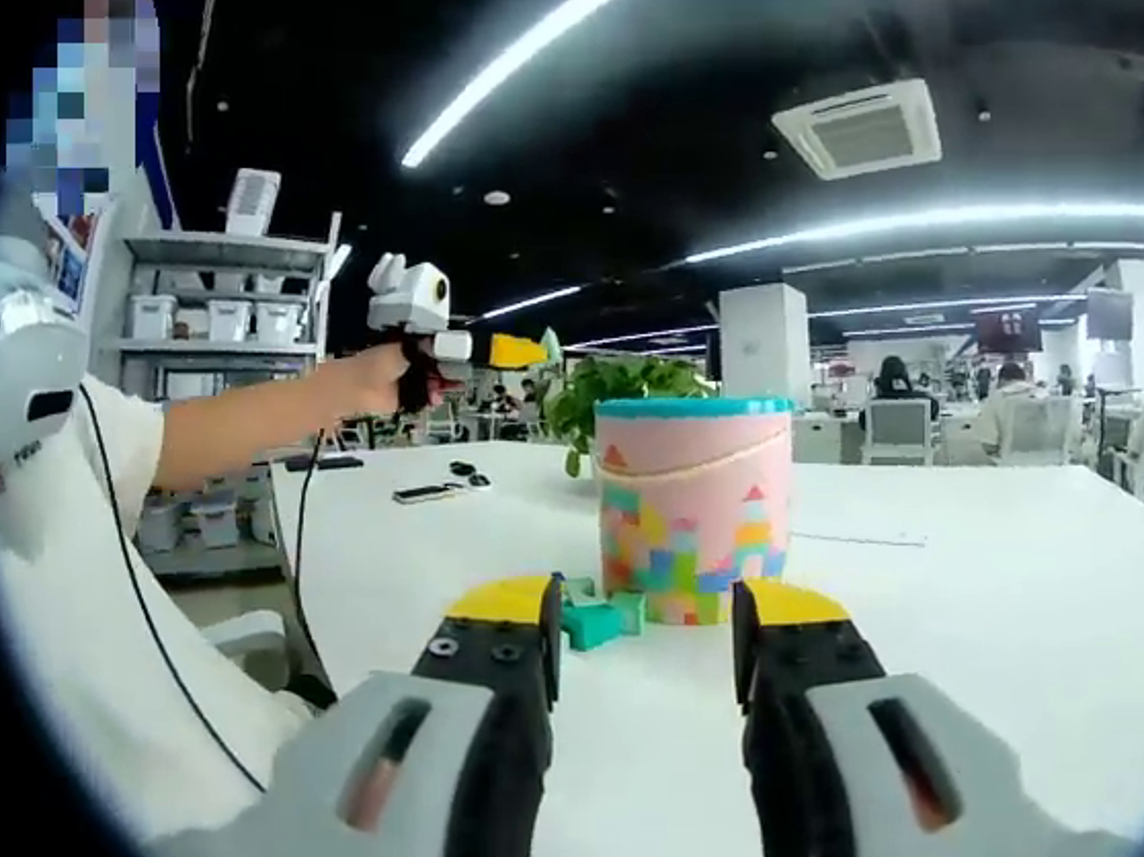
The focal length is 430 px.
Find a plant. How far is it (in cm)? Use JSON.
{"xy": [630, 378], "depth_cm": 81.0}
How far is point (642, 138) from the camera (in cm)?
257.7
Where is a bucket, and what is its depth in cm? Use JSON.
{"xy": [693, 472], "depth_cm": 33.9}
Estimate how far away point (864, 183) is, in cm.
283.3
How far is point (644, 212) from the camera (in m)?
3.661
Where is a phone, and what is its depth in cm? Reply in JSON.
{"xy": [425, 493], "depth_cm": 82.2}
